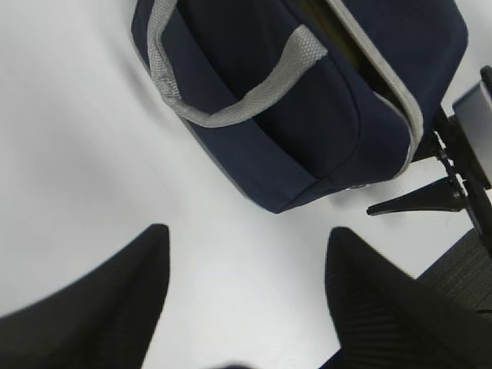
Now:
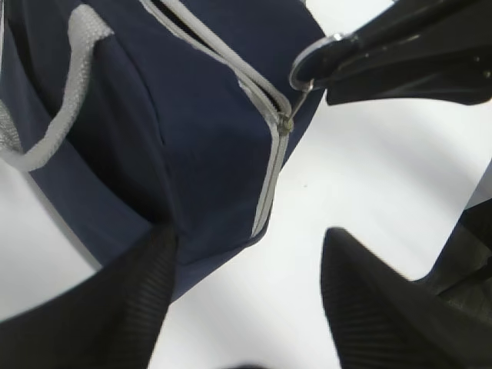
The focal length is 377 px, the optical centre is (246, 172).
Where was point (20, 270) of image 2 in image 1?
[157, 165]
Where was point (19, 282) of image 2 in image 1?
[157, 174]
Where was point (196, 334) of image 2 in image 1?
[288, 238]
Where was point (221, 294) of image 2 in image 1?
[312, 210]
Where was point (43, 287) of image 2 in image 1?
[174, 181]
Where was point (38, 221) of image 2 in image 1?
[171, 128]
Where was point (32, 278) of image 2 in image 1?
[166, 173]
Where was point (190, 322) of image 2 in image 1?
[284, 228]
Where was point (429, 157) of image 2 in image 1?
out of view
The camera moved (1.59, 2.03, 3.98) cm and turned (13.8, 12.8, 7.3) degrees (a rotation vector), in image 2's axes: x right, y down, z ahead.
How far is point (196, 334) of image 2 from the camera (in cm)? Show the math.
In image 1: (288, 238)
Lens distortion: small
Corrected for the turn = (288, 238) rotated by (-13.8, -12.8, -7.3) degrees = (218, 337)
Parallax in x = 218 - 196 = 22 px
Pixels from centre = 218 - 246 = -28 px
Depth = (focal length * move right - pixels from centre * move ahead) / parallax = (377 * 1.59 - (-28) * 3.98) / 22 = (599.43 - (-111.44)) / 22 = 710.87 / 22 = 32.3 cm
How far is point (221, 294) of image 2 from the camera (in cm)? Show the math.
In image 1: (312, 210)
Lens distortion: small
Corrected for the turn = (312, 210) rotated by (-13.8, -12.8, -7.3) degrees = (239, 301)
Parallax in x = 239 - 221 = 18 px
Pixels from centre = 239 - 246 = -7 px
Depth = (focal length * move right - pixels from centre * move ahead) / parallax = (377 * 1.59 - (-7) * 3.98) / 18 = (599.43 - (-27.86)) / 18 = 627.29 / 18 = 34.8 cm
